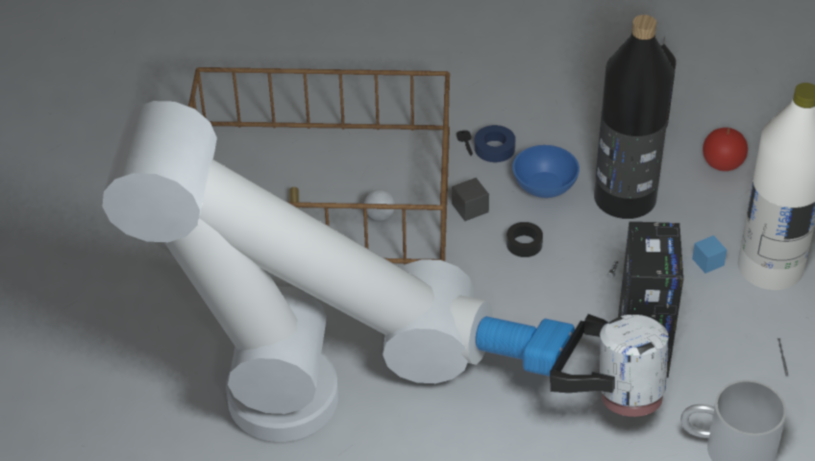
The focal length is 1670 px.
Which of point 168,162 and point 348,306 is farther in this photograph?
point 348,306

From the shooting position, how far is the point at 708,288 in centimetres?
221.2

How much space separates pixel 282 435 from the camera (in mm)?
2032

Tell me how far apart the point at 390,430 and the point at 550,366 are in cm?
21.9

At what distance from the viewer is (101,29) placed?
8.567 ft

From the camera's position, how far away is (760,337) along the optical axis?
215.2cm

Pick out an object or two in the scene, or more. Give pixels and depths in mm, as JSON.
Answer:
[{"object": "bottle", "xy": [633, 124], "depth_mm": 2179}]

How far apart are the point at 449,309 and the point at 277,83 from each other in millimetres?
624

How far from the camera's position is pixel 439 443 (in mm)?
2041

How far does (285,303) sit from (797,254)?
68.0cm

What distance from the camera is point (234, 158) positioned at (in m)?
2.400

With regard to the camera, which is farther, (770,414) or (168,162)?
(770,414)

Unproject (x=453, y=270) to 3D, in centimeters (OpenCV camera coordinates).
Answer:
(5.7, 5.0, 208.6)

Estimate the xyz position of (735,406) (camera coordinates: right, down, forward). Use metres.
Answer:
(0.400, 0.215, 2.030)

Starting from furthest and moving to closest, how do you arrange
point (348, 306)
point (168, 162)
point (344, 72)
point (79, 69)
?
point (79, 69) → point (344, 72) → point (348, 306) → point (168, 162)

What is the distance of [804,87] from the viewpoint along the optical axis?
6.628ft

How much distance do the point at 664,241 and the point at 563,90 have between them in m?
0.533

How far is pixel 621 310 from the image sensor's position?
83.22 inches
